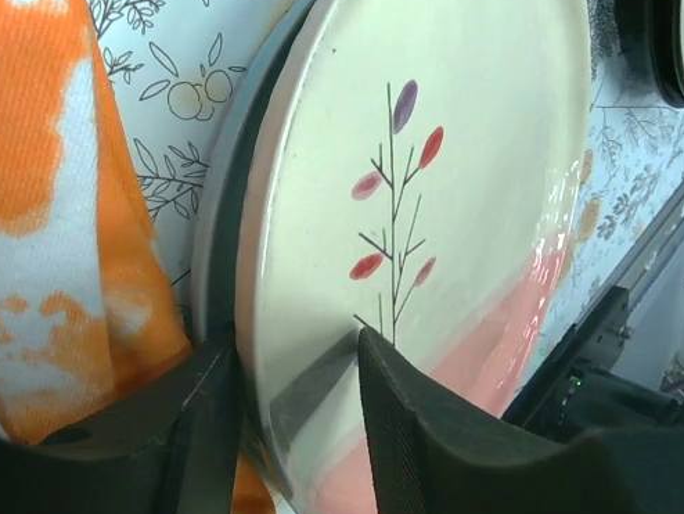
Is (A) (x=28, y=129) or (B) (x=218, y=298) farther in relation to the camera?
(B) (x=218, y=298)

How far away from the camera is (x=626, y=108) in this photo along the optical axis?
1.126 feet

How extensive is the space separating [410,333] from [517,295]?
8.8cm

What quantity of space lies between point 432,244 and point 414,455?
0.430 ft

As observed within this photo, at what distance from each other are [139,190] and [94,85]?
0.124 ft

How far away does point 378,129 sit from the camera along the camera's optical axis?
152mm

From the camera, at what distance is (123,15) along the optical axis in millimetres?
117

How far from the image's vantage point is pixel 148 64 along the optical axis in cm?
12.4

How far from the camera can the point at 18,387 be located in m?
0.099

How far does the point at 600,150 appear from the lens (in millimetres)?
330

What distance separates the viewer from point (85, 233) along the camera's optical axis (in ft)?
0.314

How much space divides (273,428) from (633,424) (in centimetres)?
28.7

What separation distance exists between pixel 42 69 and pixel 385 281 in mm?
118

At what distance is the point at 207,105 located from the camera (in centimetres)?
13.7

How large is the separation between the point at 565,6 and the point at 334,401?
0.161 m

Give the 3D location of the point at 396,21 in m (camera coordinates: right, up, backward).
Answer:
(0.014, 0.062, -0.145)

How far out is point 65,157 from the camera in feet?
0.291

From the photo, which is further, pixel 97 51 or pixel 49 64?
pixel 97 51

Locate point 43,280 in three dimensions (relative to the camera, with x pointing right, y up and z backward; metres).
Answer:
(-0.053, -0.004, -0.093)

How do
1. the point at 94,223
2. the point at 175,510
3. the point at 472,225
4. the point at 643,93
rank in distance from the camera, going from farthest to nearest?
the point at 643,93, the point at 472,225, the point at 94,223, the point at 175,510

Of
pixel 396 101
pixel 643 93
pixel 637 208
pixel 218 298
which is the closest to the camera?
pixel 218 298

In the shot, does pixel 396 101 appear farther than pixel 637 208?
No

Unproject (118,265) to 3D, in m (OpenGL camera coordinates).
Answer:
(-0.048, -0.002, -0.112)
